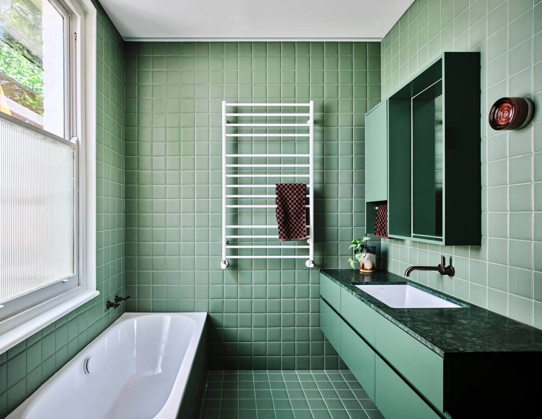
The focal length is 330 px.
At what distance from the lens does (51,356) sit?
1562 millimetres

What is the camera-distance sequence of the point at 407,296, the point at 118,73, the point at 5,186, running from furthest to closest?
the point at 118,73 → the point at 407,296 → the point at 5,186

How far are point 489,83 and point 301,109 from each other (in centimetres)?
133

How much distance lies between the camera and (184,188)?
252cm

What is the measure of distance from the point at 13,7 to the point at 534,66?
2.12 metres

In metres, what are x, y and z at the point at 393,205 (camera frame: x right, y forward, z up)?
(0.76, 2.05, 0.02)

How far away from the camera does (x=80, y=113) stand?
195 cm

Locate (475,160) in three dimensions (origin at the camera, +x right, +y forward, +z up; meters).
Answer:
(0.93, 1.51, 0.22)

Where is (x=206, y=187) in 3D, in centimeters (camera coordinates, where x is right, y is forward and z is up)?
(-49, 252, 17)

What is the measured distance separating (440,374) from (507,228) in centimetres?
69

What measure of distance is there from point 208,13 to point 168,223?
1470mm

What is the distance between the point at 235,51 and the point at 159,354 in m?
2.26

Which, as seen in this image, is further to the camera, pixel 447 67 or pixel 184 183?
pixel 184 183

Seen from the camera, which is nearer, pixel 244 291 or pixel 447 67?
pixel 447 67

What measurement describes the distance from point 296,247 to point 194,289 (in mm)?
837

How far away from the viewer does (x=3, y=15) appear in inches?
53.6

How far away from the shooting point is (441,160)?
172 cm

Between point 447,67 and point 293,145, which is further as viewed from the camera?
point 293,145

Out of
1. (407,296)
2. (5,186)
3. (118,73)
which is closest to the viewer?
(5,186)

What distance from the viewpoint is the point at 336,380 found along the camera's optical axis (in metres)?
2.39

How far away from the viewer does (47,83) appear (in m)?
1.70

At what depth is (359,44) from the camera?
2.56 metres

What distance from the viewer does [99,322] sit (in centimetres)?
206
